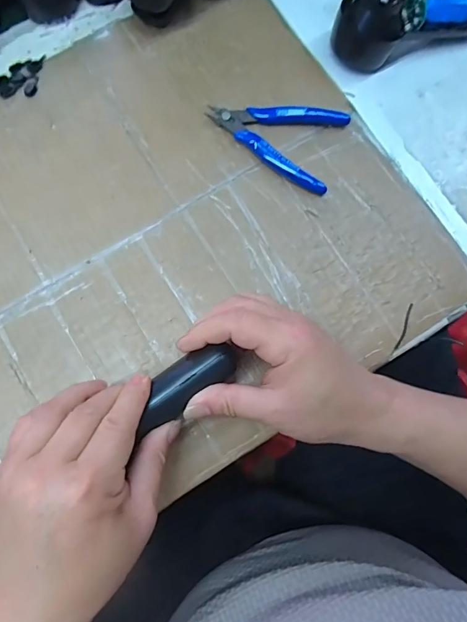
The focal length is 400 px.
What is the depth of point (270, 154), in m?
0.346
